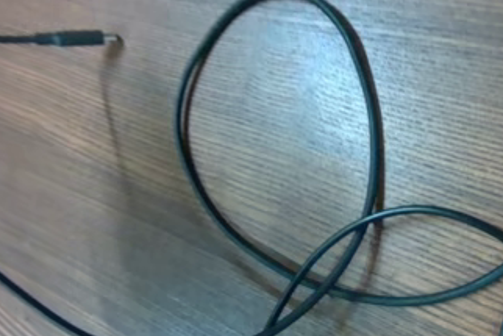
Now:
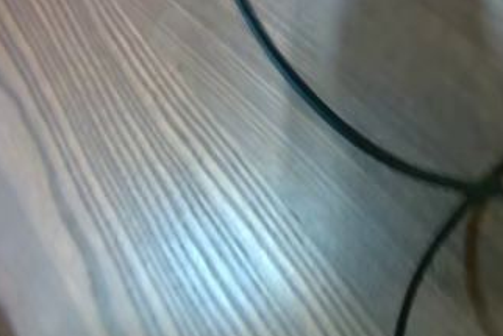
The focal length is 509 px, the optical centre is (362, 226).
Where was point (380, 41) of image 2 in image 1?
[151, 264]
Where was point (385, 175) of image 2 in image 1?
out of view
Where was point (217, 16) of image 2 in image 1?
[41, 271]
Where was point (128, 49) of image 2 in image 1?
out of view
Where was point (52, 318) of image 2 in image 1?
out of view
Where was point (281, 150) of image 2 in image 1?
out of view
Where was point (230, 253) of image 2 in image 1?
out of view
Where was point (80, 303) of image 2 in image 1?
out of view
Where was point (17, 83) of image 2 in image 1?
out of view
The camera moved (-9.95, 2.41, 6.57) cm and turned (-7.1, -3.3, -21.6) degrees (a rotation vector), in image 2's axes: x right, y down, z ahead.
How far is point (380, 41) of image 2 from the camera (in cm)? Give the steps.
Same point in image 1: (151, 264)
Lens distortion: small
Without the rotation = (151, 264) rotated by (7.1, 3.3, 21.6) degrees = (195, 128)
Shift in x = 195 - 380 = -185 px
Pixels from centre = 195 - 362 = -167 px
Depth = (focal length * move right - pixels from centre * move ahead) / shift = (509 * (-9.95) - (-167) * 6.57) / (-185) = (-5064.55 - (-1097.19)) / (-185) = -3967.36 / (-185) = 21.4 cm
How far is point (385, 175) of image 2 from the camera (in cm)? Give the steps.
Same point in image 1: out of view, so can't triangulate
Estimated depth: about 20.7 cm
